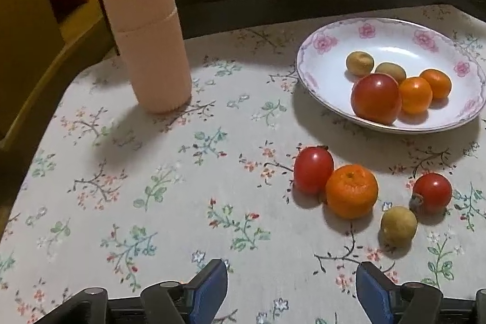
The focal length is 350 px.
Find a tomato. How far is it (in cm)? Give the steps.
Location: (312, 169)
Endpoints: (313, 146), (313, 197)
Span in the image = 197 - 146 = 51 px
Real span: about 3.5 cm
Distance from the camera = focal length * real span / span in the image = 350 * 3.5 / 51 = 24.0 cm
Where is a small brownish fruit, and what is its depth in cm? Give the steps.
Location: (398, 226)
Endpoints: (398, 247), (400, 206)
Span in the image = sqrt((400 - 398)^2 + (247 - 206)^2) = 41 px
Real span: about 2.6 cm
Distance from the camera = focal length * real span / span in the image = 350 * 2.6 / 41 = 22.2 cm
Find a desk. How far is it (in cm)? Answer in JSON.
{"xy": [132, 177], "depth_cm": 26.3}
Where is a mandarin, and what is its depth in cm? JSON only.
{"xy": [351, 191], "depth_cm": 22.1}
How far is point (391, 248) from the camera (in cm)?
22.5
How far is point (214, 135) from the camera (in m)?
0.289
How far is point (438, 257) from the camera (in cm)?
21.9
